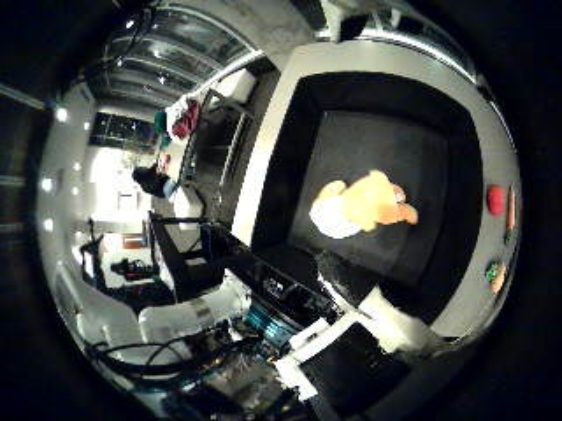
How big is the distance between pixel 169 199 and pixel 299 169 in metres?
3.033

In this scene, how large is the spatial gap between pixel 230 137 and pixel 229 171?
1.577 feet

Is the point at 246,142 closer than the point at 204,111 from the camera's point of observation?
No

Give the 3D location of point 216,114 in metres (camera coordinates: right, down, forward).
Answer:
(-1.127, -1.690, 1.944)

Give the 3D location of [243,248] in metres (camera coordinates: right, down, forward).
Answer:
(-0.312, 0.356, 1.104)

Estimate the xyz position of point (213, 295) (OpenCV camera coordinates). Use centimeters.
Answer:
(-20.9, 28.2, 34.5)

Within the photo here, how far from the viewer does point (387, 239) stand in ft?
0.758

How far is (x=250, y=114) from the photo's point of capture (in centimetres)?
132.8

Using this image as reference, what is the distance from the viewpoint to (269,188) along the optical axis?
25.8 centimetres

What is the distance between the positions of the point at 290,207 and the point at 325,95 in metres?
0.297

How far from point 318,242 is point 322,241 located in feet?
0.034

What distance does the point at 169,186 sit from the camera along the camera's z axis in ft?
6.565

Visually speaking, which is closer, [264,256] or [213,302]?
[264,256]

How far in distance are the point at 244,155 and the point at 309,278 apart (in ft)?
5.000

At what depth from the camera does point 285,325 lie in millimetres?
295

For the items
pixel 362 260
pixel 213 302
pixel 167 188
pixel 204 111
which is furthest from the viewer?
pixel 167 188

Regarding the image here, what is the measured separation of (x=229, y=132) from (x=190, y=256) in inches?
65.51

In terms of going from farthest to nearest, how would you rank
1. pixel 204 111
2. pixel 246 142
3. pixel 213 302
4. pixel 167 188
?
pixel 167 188, pixel 246 142, pixel 204 111, pixel 213 302

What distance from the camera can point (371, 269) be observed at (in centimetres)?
24.3

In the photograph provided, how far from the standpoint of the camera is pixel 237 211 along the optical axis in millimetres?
484

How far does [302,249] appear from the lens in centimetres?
33.7

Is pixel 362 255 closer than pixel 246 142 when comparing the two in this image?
Yes

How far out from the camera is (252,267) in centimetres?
74.5
